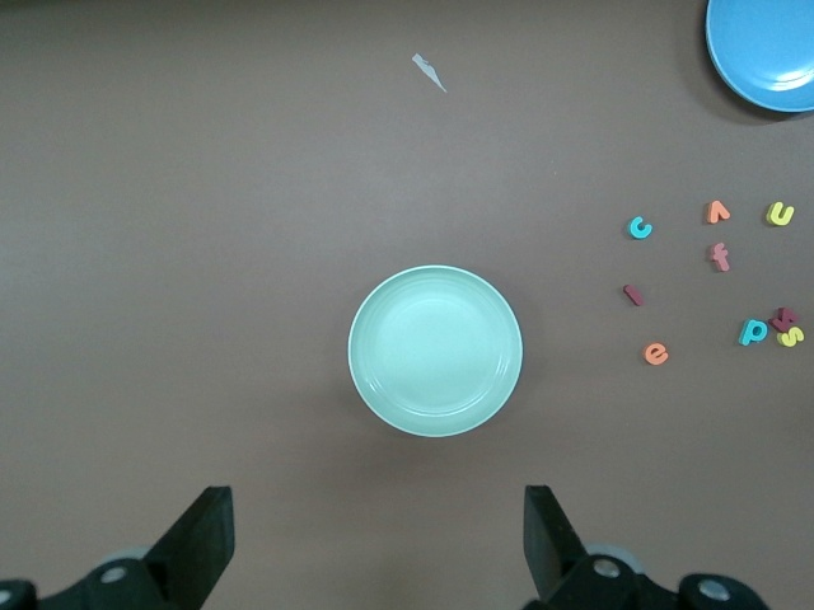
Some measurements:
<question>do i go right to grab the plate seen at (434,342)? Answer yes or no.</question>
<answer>Yes.</answer>
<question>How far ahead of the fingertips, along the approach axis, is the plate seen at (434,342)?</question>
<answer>Roughly 16 in ahead of the tips.</answer>
